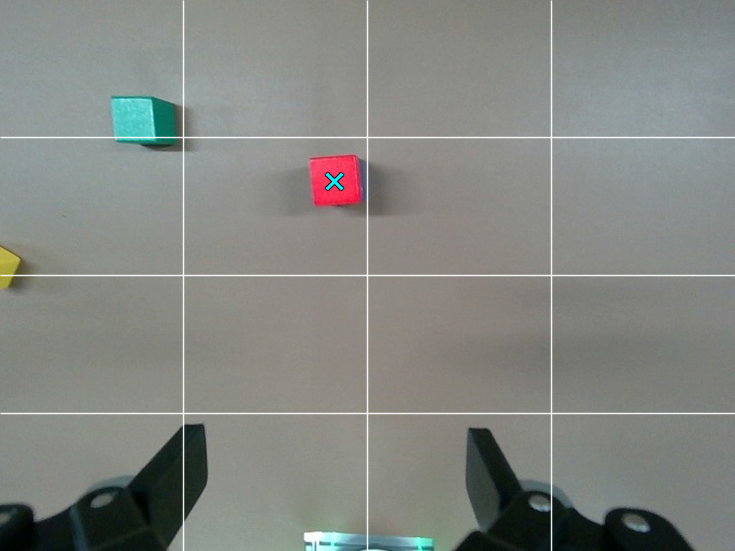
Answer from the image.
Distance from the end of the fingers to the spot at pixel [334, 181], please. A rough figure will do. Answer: Estimated at 33cm.
